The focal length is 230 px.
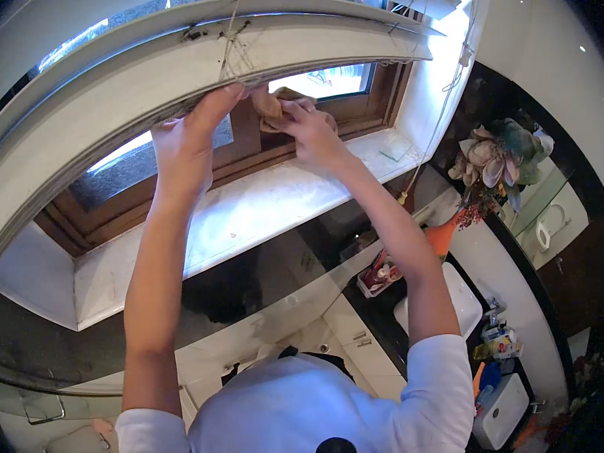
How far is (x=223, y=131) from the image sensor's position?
293 mm

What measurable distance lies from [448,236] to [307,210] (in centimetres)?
88.5

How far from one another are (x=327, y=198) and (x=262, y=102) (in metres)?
0.17

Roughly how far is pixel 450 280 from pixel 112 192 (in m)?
1.28

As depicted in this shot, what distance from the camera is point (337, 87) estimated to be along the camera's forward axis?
74.6cm

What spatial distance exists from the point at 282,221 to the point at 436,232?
2.927 ft

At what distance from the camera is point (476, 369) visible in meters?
0.84

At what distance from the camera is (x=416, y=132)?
0.45m

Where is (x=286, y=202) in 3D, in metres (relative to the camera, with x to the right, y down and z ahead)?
(-0.023, -0.036, 0.345)

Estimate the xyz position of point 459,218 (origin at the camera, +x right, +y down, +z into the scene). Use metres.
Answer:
(0.491, -0.022, 0.600)

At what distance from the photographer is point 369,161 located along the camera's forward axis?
0.42 m

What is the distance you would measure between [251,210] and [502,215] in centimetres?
208.4

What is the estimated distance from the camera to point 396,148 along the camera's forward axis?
451mm

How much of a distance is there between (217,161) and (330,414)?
1.220 feet

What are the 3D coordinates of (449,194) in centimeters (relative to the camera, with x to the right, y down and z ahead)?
(75.7, -15.8, 99.6)

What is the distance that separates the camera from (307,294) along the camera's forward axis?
173.7cm

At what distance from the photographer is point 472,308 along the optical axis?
0.87m

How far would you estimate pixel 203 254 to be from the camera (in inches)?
11.23
